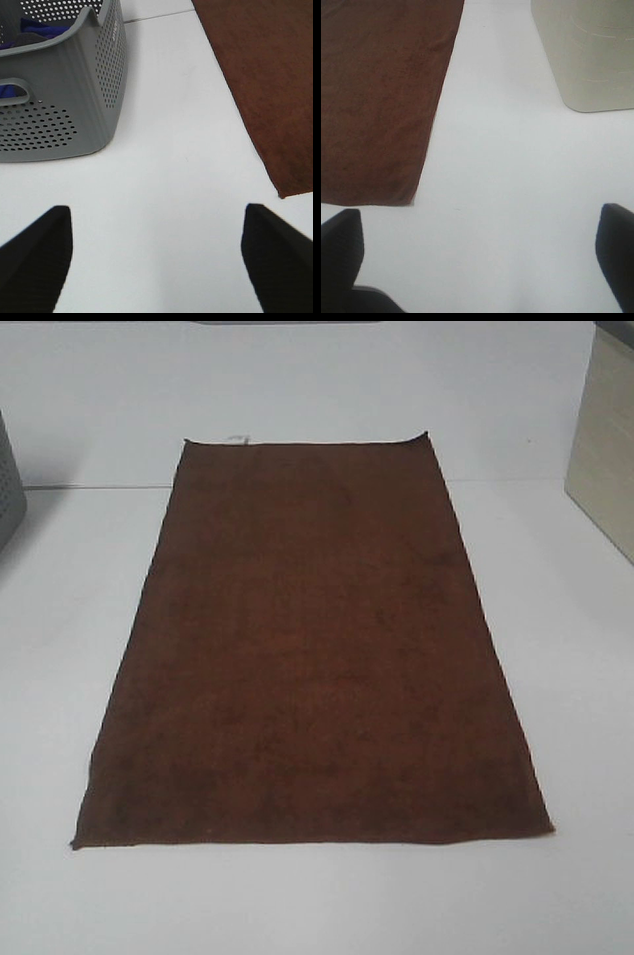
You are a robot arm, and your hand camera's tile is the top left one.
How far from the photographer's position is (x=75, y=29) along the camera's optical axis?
328 mm

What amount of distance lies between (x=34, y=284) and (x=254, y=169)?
368mm

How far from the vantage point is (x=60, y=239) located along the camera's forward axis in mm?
107

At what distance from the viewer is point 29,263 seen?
0.277 ft

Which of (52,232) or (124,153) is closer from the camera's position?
(52,232)

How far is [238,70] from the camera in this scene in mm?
543

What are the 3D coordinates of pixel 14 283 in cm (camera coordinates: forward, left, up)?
(7.6, 3.3, -2.9)

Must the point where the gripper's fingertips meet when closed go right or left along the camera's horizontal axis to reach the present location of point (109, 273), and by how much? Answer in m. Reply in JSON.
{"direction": "left", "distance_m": 0.052}

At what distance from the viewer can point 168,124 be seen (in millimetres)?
489

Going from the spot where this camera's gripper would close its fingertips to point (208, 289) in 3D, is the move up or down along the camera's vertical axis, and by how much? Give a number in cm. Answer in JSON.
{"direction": "down", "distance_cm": 11.1}

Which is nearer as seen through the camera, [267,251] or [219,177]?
[267,251]

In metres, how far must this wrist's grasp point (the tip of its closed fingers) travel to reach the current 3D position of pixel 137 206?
0.290

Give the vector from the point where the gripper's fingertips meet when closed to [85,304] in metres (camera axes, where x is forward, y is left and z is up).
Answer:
(0.225, 0.074, -0.128)

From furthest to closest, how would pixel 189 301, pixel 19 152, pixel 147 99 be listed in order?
pixel 147 99 → pixel 19 152 → pixel 189 301

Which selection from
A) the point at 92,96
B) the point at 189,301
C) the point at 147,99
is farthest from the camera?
the point at 147,99

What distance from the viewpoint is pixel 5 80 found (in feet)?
1.123

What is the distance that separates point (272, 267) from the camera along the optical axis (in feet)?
0.320

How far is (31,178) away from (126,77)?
0.235 metres

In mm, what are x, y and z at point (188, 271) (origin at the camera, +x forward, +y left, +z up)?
(354, -34, -123)

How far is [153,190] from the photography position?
0.420 meters

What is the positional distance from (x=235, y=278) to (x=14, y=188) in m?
0.309

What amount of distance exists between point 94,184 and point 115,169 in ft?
0.119

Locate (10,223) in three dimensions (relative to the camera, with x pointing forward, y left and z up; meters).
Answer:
(0.417, 0.186, -0.085)

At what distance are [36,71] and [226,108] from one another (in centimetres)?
28.3

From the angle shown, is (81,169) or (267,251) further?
(81,169)

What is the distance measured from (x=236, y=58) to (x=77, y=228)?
38.9 cm

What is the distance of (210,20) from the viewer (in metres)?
0.650
